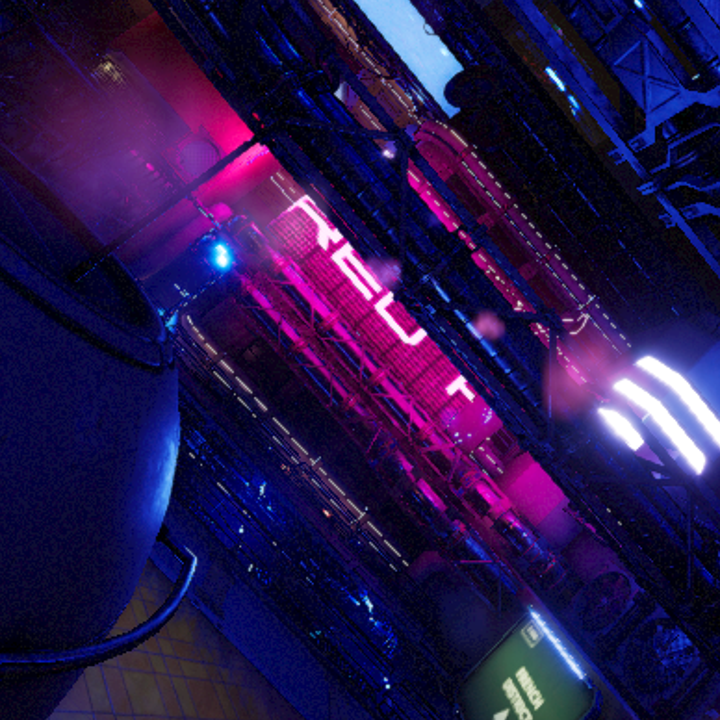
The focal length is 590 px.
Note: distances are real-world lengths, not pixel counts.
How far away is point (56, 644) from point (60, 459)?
155 cm

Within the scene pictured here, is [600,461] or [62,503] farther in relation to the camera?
[600,461]

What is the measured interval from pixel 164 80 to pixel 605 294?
138 ft

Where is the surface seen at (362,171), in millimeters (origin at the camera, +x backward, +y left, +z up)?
(-12252, -92, 3980)

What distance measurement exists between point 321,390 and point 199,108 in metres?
26.6

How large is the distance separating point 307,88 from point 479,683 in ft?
91.9

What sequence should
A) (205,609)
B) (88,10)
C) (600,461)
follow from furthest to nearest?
(88,10) > (205,609) > (600,461)

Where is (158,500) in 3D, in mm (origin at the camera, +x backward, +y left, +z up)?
(-6356, 1930, -1343)

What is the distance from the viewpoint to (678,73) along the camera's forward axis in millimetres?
5402

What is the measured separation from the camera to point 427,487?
111 ft

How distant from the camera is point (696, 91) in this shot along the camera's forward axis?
532cm

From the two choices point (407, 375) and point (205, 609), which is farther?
point (407, 375)

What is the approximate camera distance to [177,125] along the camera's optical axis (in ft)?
163

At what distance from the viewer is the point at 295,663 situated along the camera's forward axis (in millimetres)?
17987

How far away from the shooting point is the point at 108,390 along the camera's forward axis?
17.2ft

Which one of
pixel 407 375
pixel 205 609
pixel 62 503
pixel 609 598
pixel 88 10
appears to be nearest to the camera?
pixel 62 503

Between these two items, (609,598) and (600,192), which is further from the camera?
(600,192)

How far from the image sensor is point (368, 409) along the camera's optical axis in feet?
132

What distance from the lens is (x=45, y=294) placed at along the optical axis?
4823mm

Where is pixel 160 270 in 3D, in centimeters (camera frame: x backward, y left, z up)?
(-5212, 1637, 780)

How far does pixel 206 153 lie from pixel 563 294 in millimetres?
31201

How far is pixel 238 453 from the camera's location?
30.9 m

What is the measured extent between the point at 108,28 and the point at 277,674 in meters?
54.3
